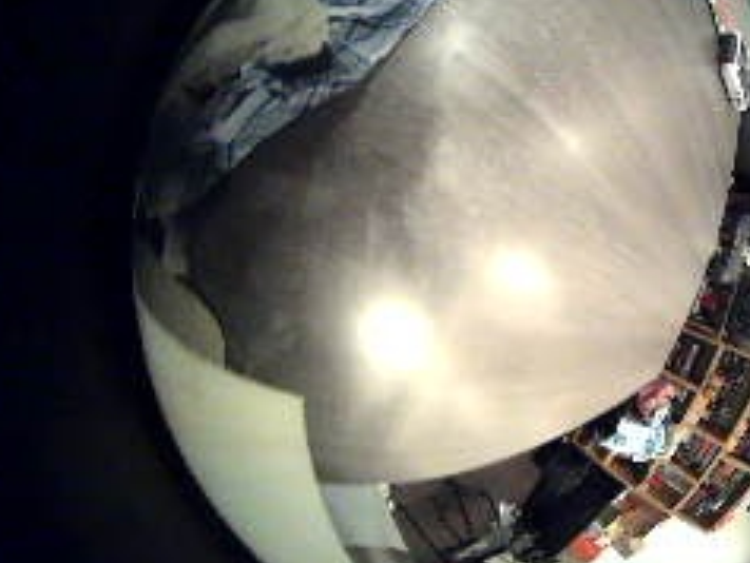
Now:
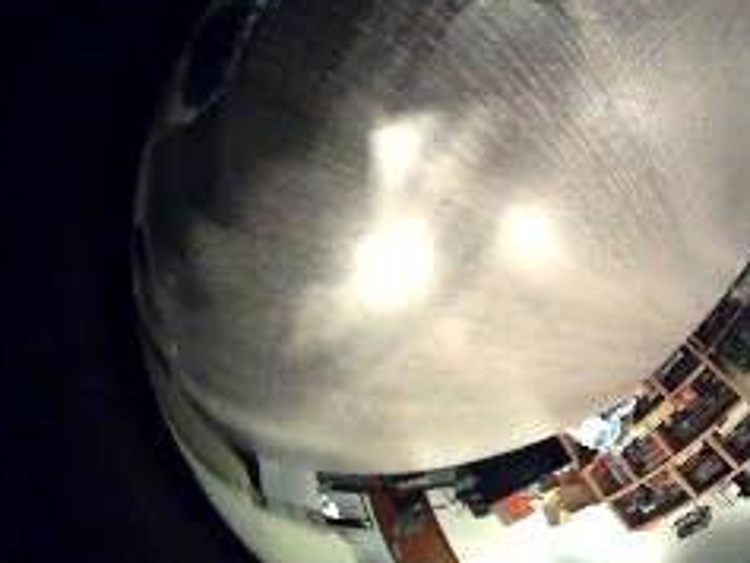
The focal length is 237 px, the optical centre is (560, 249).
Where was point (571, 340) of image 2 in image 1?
[619, 257]
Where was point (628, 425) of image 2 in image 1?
[670, 427]
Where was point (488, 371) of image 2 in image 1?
[579, 278]
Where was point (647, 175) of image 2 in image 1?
[632, 144]
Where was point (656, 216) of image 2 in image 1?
[643, 168]
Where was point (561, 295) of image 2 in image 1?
[610, 214]
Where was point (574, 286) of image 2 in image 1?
[614, 209]
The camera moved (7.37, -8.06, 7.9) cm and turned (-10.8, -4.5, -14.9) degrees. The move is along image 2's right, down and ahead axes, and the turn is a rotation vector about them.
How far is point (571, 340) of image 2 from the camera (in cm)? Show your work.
Match in image 1: (619, 257)
Lens distortion: small
Without the rotation = (619, 257) rotated by (10.8, 4.5, 14.9) degrees = (641, 230)
Disparity in y = 230 - 340 = -110 px
Pixels from centre = 230 - 249 = -19 px
Depth = (focal length * move down - pixels from centre * move ahead) / disparity = (237 * (-8.06) - (-19) * 7.9) / (-110) = (-1910.22 - (-150.1)) / (-110) = -1760.12 / (-110) = 16.0 cm
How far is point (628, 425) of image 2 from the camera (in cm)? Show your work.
Match in image 1: (670, 427)
Lens distortion: too large to triangulate
Depth ~ 117.2 cm
